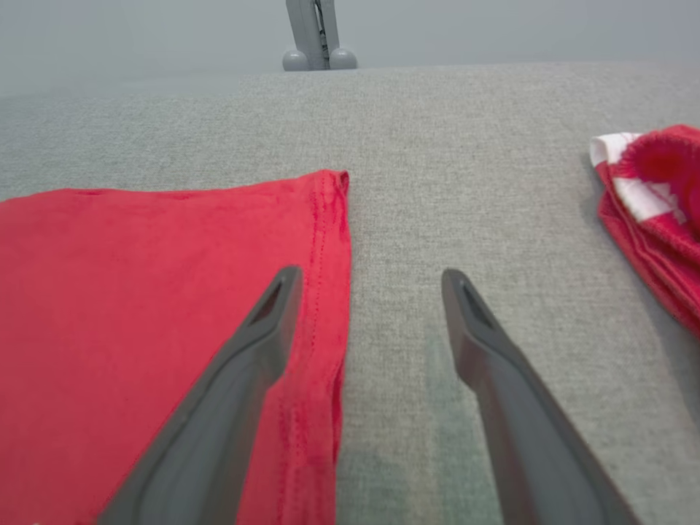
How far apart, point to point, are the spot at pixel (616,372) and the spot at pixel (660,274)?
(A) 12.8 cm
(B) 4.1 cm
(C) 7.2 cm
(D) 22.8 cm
(B) 4.1 cm

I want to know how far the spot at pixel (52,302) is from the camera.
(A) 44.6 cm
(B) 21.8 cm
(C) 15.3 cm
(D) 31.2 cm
(C) 15.3 cm

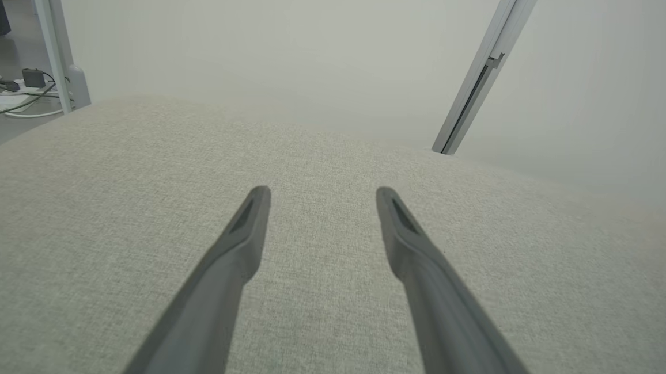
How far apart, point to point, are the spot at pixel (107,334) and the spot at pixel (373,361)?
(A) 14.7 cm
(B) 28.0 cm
(A) 14.7 cm

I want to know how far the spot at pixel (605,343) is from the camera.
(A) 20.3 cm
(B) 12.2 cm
(A) 20.3 cm

